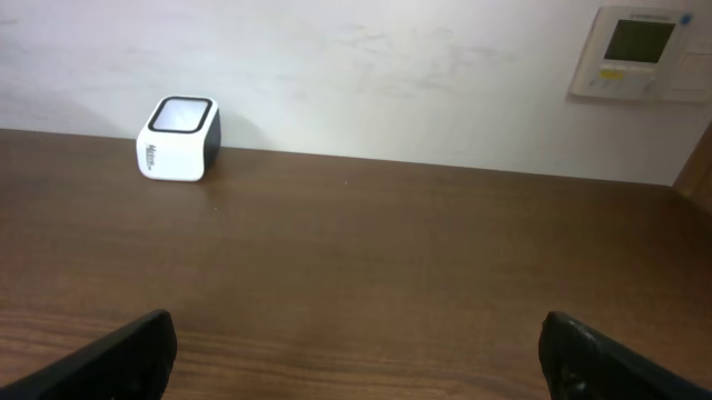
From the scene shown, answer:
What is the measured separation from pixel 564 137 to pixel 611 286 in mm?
303

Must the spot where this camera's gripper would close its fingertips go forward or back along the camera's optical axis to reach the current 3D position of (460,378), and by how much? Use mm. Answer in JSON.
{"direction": "forward", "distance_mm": 178}

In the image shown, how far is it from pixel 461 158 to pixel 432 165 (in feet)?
0.166

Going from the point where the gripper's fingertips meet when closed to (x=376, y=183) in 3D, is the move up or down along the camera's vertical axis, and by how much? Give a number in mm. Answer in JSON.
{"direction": "up", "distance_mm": 58}

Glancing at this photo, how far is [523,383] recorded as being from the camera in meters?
0.272

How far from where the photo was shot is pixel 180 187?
49.5cm

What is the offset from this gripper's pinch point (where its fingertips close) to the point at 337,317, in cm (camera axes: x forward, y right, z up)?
(22.1, -1.3, -6.9)

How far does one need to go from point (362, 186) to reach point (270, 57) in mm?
245

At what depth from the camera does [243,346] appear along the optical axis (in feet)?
0.927

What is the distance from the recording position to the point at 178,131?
0.496m

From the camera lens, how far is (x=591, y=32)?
1.694 feet

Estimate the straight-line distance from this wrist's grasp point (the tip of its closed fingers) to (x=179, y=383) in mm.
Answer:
220

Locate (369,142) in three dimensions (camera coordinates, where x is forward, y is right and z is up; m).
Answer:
(0.616, 0.029, 0.096)

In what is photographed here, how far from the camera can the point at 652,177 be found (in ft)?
2.048

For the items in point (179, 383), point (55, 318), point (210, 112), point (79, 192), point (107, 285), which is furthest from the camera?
point (210, 112)

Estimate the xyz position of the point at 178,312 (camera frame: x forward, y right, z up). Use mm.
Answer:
(307, -149, -97)

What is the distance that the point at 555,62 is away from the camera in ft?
1.779

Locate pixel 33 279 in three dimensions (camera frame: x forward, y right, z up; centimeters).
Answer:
(32.6, -29.1, -7.3)

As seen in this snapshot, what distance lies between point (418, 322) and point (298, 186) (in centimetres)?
27.6

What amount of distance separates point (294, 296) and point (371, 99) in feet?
1.186

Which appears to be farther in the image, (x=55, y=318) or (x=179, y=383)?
(x=55, y=318)

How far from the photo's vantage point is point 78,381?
0.064m

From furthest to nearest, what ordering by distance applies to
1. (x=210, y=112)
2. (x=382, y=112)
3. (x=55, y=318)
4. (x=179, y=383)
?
(x=382, y=112) > (x=210, y=112) > (x=55, y=318) > (x=179, y=383)

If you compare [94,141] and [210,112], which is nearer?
[210,112]

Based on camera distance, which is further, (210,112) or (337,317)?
(210,112)

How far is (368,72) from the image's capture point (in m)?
0.562

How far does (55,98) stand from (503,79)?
73.3 cm
